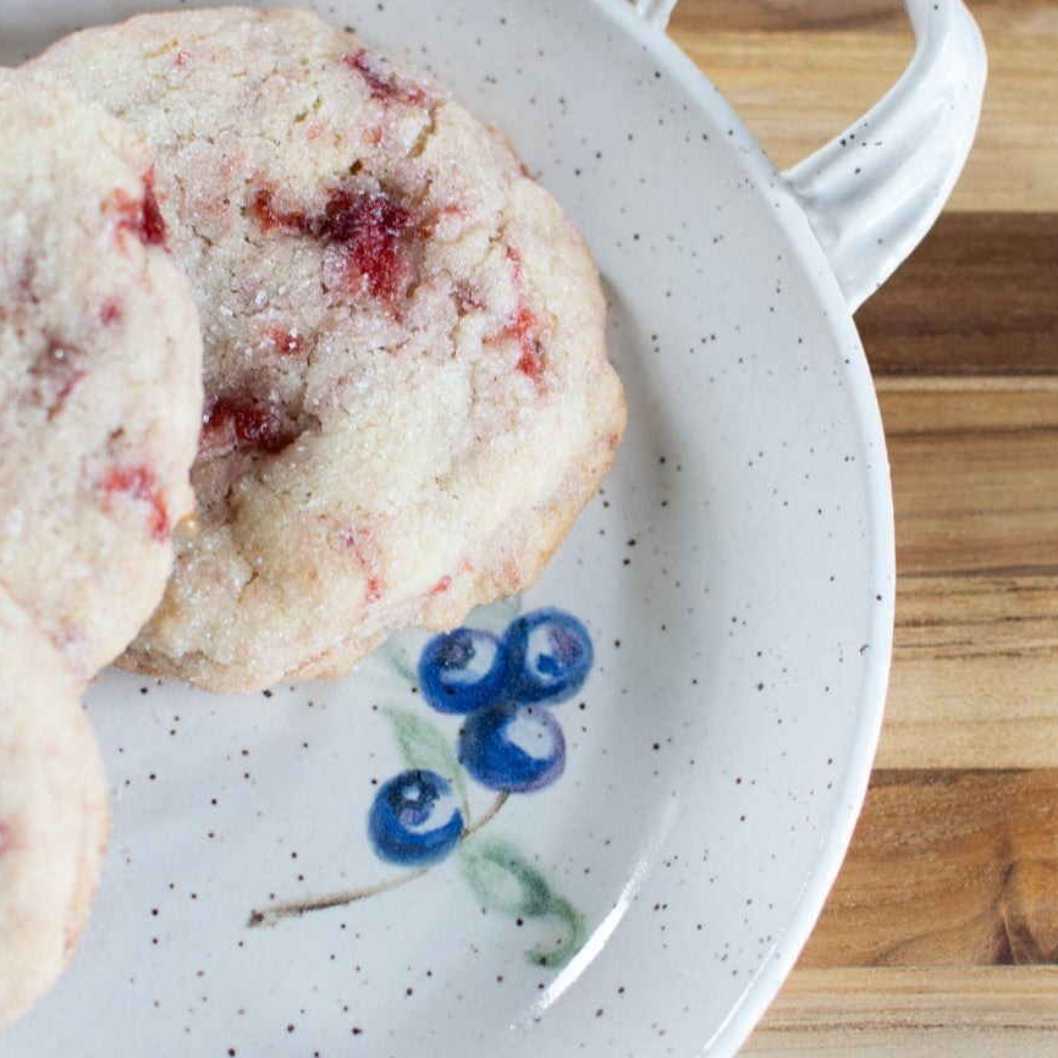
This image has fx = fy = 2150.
Looking through the camera, the platter handle near column 914, row 110 is about 11 inches away.
The distance between the lens and the sugar-coated cookie near column 351, row 343 is 10 inches.
The platter handle near column 914, row 110 lies at a distance from the sugar-coated cookie near column 351, row 343 of about 3 inches.
The distance of the point at column 904, row 1028 from the point at column 506, row 706 is about 3 inches.
From the lens, the point at column 942, row 621 is about 12 inches away.
The range from the camera to the point at column 506, row 706 is 11 inches.
The image puts the point at column 988, row 523 at a depth of 12 inches.
The distance from the camera to the point at column 904, row 1028 is 12 inches.
